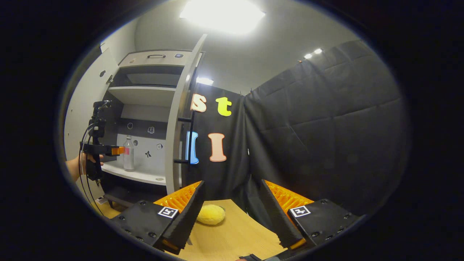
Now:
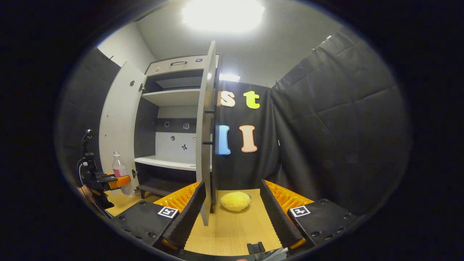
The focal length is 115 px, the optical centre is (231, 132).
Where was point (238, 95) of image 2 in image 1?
[210, 100]
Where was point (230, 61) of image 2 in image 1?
[207, 63]
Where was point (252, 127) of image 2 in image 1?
[222, 136]
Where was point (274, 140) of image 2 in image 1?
[244, 150]
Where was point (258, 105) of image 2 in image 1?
[229, 112]
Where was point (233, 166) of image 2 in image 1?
[201, 176]
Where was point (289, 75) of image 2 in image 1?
[267, 84]
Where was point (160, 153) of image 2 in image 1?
[121, 159]
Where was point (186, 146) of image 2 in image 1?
[150, 154]
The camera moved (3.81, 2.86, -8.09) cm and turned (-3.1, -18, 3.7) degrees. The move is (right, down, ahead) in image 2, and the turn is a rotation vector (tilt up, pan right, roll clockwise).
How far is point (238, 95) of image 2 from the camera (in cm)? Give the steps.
Same point in image 1: (210, 100)
Lens distortion: too large to triangulate
Depth by eye ~ 130.7 cm
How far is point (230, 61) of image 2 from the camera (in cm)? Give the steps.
Same point in image 1: (207, 63)
Lens distortion: too large to triangulate
Depth by eye ~ 197.5 cm
